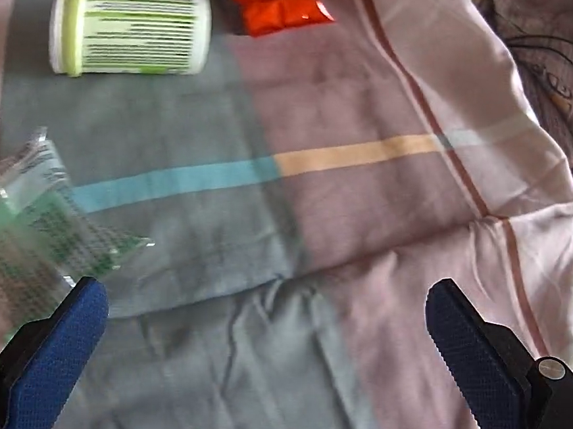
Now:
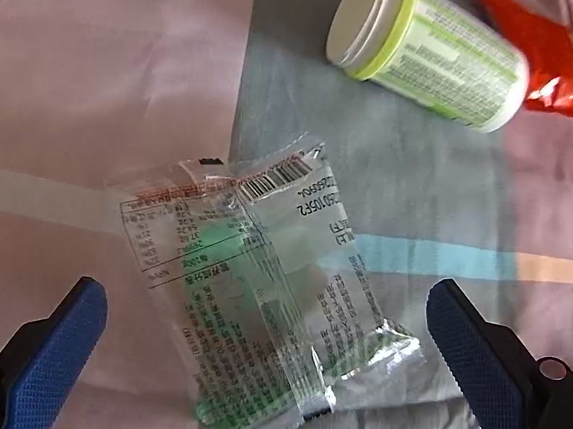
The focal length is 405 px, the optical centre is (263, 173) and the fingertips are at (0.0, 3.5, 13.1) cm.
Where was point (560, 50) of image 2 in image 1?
out of view
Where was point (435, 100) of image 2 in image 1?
[138, 64]
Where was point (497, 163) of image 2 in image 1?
[233, 92]
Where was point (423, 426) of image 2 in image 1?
[205, 318]
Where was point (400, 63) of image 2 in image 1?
[89, 51]
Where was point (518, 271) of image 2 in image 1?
[280, 169]
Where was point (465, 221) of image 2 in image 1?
[203, 145]
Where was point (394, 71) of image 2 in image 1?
[91, 59]
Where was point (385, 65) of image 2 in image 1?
[80, 57]
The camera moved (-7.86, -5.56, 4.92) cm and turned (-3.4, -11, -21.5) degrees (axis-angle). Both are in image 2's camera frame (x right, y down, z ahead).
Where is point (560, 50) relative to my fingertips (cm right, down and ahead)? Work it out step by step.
Match in image 1: out of view, so can't triangulate
Depth by eye: about 20.6 cm
Right of the camera: about 19.6 cm
Down from the camera: about -8.2 cm
Offset = (right, down, depth) - fingertips = (19.6, -8.2, 20.6) - (0.0, 3.5, 13.1) = (19.6, -11.7, 7.5) cm
Between the fingers? no
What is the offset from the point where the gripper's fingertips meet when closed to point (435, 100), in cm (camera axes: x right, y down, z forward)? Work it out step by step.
Match in image 1: (138, 64)
Lens distortion: too large to triangulate
Depth by eye: about 16.9 cm
Right of the camera: about 7.8 cm
Down from the camera: about -3.3 cm
Offset = (right, down, depth) - fingertips = (7.8, -3.3, 16.9) - (0.0, 3.5, 13.1) = (7.8, -6.8, 3.8) cm
Between the fingers? no
